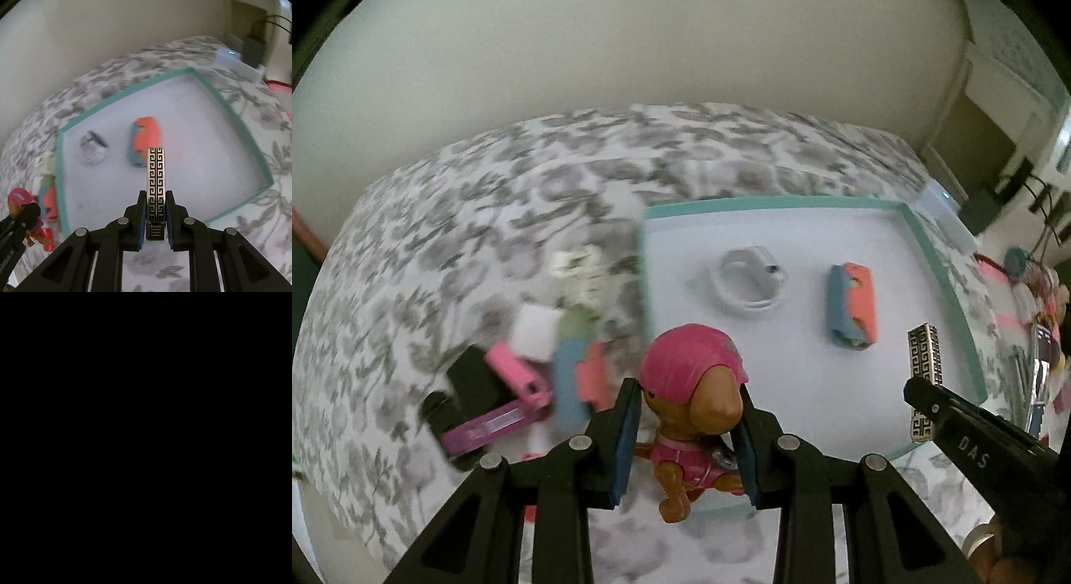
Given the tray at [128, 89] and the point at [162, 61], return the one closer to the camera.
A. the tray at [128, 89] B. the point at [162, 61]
A. the tray at [128, 89]

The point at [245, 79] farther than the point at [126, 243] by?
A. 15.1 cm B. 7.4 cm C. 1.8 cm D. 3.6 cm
A. 15.1 cm

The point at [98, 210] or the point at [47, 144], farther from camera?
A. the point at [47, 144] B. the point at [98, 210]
A. the point at [47, 144]

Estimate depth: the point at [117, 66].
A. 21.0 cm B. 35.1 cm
B. 35.1 cm

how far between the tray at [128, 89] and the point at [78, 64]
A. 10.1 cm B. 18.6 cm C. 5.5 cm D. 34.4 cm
D. 34.4 cm

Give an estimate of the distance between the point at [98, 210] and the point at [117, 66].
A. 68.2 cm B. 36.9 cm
B. 36.9 cm

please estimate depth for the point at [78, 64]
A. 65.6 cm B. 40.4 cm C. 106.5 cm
B. 40.4 cm

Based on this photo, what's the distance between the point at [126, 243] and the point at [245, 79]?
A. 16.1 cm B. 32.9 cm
B. 32.9 cm

